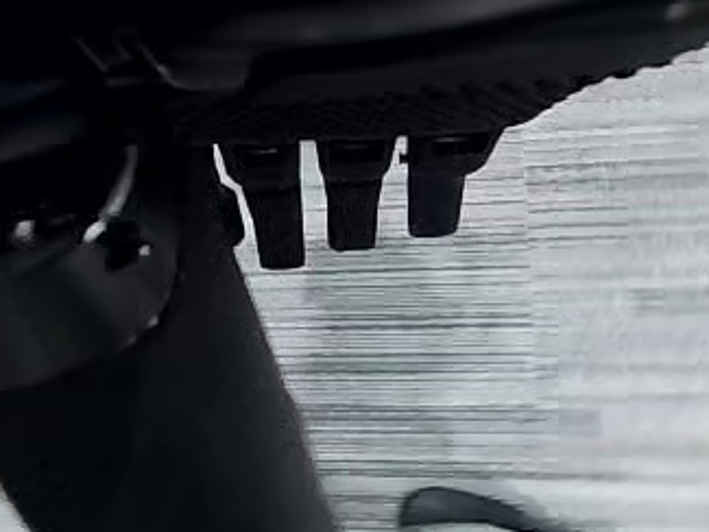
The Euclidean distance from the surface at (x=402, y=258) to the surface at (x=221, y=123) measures 580mm.
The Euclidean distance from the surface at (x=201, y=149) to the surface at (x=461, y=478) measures 577mm.
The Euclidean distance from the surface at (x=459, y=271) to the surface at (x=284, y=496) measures 565mm.
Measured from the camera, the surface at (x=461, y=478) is 592mm away.
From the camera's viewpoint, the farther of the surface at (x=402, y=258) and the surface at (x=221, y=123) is the surface at (x=402, y=258).
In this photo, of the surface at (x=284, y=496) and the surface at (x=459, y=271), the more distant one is the surface at (x=459, y=271).
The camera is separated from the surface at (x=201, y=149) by 63mm.
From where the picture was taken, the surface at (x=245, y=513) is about 72mm away.
